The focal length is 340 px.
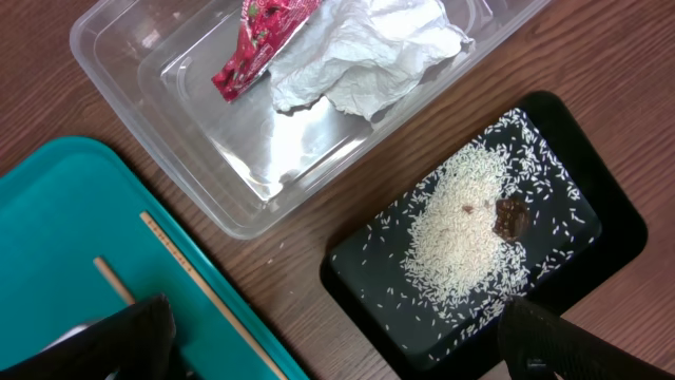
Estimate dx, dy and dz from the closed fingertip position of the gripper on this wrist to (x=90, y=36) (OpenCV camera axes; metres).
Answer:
(-0.162, -0.136, 0.130)

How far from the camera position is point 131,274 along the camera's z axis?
0.34 metres

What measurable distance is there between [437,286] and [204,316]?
239 millimetres

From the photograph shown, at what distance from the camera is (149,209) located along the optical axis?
13.00 inches

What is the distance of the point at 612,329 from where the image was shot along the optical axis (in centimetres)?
36.8

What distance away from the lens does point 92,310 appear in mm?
337

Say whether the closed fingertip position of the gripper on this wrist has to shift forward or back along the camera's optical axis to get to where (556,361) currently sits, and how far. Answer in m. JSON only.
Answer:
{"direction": "back", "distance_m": 0.023}

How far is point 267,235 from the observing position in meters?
0.34

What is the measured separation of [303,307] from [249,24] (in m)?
0.27

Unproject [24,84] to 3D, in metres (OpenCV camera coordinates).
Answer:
(-0.293, -0.098, 0.320)

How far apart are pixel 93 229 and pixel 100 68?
17.7 cm

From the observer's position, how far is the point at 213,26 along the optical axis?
0.32 m

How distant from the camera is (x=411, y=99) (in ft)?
1.05

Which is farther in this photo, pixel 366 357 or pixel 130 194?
pixel 366 357

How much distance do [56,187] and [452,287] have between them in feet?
1.32

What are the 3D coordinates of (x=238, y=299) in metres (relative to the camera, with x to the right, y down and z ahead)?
(-0.094, 0.109, 0.336)

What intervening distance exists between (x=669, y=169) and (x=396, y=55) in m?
0.33

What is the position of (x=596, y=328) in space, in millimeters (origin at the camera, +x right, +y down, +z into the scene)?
(284, 152, 367)

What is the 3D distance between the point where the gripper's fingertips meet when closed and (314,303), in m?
0.27

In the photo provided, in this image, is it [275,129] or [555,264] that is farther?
[555,264]

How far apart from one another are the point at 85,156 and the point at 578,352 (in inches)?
15.34

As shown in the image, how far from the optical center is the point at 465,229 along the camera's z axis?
0.35 meters

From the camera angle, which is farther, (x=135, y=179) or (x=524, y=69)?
(x=524, y=69)

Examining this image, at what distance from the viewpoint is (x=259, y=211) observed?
33.6 cm

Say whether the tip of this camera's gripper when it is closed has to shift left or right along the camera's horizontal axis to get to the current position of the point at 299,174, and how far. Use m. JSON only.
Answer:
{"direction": "left", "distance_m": 0.035}
